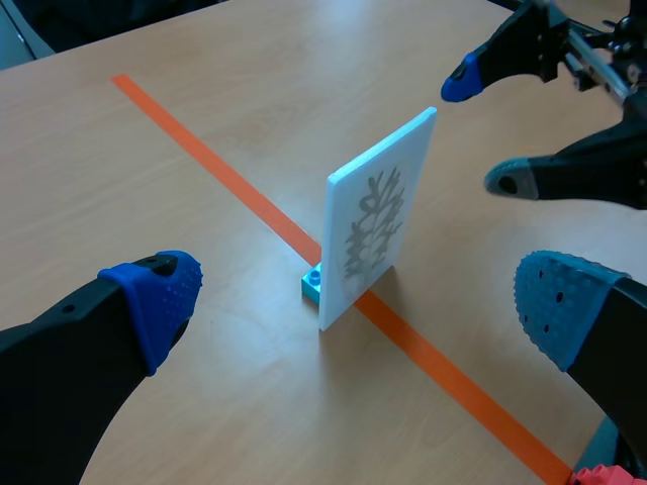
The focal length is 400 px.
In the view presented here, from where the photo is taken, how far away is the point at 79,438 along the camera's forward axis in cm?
7.4

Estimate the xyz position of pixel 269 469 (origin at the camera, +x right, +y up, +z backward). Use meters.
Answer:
(-0.035, -0.135, -0.244)

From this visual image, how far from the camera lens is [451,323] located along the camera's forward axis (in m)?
0.305

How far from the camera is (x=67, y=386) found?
0.232 ft

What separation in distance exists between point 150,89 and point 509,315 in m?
0.438

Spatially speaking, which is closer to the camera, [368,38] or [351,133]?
[351,133]

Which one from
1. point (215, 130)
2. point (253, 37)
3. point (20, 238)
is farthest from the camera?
point (253, 37)

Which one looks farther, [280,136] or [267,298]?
[280,136]

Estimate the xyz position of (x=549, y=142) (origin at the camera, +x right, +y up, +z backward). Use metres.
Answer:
(0.245, 0.118, -0.433)

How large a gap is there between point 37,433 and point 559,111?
55.1 cm

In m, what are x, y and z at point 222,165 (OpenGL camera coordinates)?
(-0.101, 0.083, -0.387)

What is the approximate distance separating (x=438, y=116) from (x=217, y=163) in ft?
0.814

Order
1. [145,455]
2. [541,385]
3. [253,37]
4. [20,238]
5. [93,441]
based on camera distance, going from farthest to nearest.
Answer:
1. [253,37]
2. [20,238]
3. [541,385]
4. [145,455]
5. [93,441]

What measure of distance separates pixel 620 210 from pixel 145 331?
0.441 m

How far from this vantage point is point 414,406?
269 millimetres

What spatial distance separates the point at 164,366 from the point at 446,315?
0.211 meters

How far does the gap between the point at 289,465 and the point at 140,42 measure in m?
0.519

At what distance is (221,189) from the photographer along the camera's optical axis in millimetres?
369

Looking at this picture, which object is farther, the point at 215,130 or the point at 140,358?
the point at 215,130

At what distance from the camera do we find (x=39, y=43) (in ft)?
2.706

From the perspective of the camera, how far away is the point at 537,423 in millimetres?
267

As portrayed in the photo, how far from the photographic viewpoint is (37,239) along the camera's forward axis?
1.074ft

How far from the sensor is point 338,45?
519 millimetres
